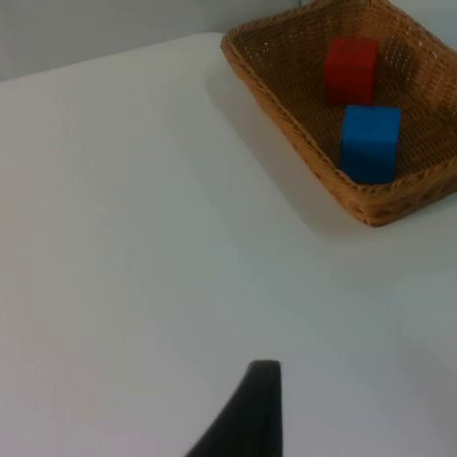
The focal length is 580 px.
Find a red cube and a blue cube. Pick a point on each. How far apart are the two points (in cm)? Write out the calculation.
Red cube: pixel (350, 69), depth ≈ 57.2 cm
Blue cube: pixel (370, 143), depth ≈ 49.8 cm
Offset in the image plane ≈ 8.5 cm
Depth offset = 57.2 − 49.8 = 7.4 cm
Straight-line distance = √(offset in the image plane² + depth offset²) = √(8.5² + 7.4²) = 11.3 cm
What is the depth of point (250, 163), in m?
0.573
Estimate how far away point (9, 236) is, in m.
0.519
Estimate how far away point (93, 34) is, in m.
0.679
